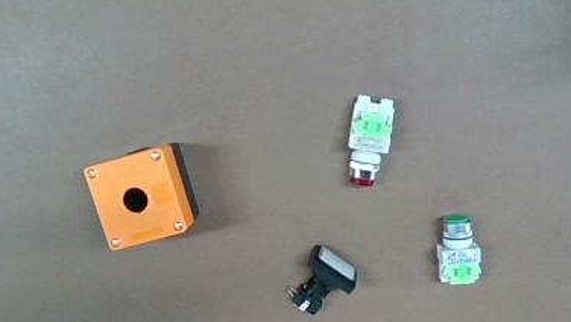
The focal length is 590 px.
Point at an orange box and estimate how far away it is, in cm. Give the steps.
Position in the image: (141, 190)
Edge pixels: (97, 212), (189, 181)
Size in pixels = sqrt((189 - 97)^2 + (212 - 181)^2) = 97 px
Real size: about 8.4 cm
Distance = focal length * real size / size in pixels = 590 * 8.4 / 97 = 51.1 cm
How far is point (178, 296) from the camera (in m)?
0.59
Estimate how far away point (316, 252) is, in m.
0.57
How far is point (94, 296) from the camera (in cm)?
59.1
